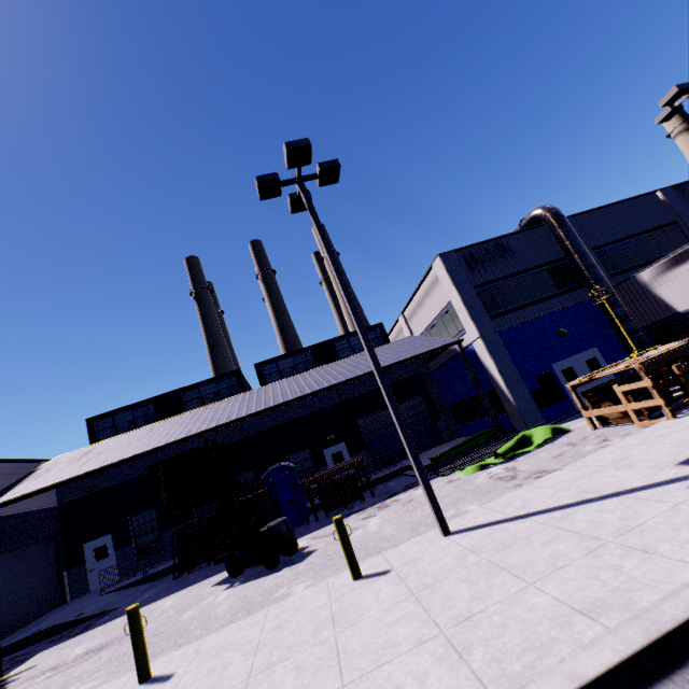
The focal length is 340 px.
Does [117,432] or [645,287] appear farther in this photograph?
[117,432]

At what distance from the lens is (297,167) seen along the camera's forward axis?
367 inches

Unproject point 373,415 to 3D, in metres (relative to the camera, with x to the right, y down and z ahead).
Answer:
(1.95, 4.82, 23.55)

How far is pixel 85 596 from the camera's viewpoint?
697 inches

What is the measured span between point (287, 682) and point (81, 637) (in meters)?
12.0

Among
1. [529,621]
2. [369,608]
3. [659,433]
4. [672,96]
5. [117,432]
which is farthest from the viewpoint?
[117,432]

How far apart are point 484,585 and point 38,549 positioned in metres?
23.2

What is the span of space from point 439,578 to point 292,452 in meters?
17.4

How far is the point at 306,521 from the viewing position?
15.8m

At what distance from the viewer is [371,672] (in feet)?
13.0

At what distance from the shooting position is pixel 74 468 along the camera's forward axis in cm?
1638

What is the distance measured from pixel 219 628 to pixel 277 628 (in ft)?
8.13

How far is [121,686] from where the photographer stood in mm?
6219

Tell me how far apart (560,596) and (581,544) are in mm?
1275

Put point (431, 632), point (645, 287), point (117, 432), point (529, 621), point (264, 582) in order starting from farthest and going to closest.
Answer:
point (117, 432), point (645, 287), point (264, 582), point (431, 632), point (529, 621)

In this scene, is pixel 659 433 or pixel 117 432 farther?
pixel 117 432

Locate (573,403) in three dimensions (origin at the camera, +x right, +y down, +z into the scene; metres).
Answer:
(11.37, 2.92, 17.12)

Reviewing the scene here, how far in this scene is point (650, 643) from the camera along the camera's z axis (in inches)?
116

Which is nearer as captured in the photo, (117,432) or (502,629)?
(502,629)

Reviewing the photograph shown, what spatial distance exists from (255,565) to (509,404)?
42.9 feet

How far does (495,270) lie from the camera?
1906 centimetres

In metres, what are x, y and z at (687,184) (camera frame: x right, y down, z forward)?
(22.53, -10.51, 22.64)

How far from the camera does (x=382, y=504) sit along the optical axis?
1364 cm
